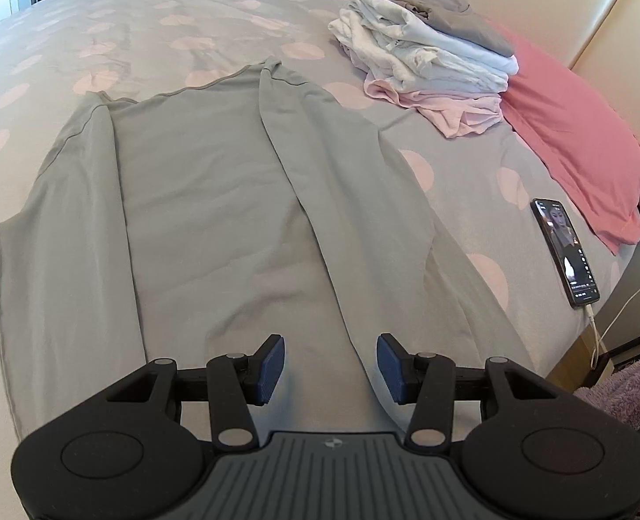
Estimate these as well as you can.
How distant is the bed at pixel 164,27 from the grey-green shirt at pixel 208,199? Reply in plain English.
~45.2 cm
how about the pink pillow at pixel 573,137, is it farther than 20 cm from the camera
yes
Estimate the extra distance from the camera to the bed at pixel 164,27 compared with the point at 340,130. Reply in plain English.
Just about 9.6 cm.
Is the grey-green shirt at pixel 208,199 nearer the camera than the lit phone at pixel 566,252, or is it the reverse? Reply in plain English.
The grey-green shirt is closest.
